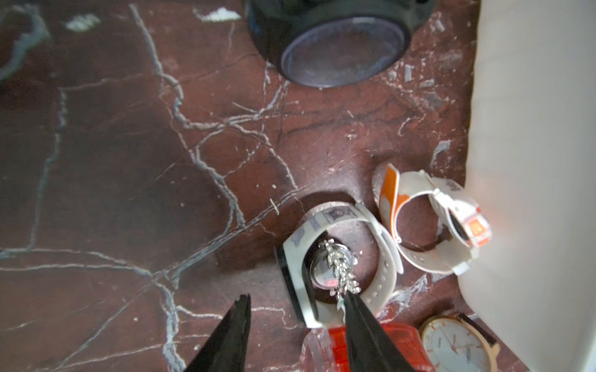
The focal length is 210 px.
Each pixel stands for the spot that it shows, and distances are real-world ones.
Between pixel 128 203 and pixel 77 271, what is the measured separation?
4.1cm

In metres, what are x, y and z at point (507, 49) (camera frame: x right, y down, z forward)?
(0.086, -0.052, 0.085)

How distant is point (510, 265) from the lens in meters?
0.093

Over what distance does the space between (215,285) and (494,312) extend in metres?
0.147

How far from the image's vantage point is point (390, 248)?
0.108 metres

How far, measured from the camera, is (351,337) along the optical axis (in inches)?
3.36

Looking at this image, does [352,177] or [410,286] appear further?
[410,286]

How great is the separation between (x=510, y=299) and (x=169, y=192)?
0.536 feet

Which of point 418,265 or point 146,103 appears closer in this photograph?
point 146,103

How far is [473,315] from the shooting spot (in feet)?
0.509

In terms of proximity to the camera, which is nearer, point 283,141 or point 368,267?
point 283,141

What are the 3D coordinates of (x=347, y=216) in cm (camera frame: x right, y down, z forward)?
(2.3, 1.4, 9.7)

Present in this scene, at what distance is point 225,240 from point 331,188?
6.0 cm

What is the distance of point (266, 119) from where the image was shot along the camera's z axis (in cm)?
9.5

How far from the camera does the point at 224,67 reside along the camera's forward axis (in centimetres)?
8.7

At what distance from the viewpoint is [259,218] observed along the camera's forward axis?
0.107 m

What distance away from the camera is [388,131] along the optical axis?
107mm
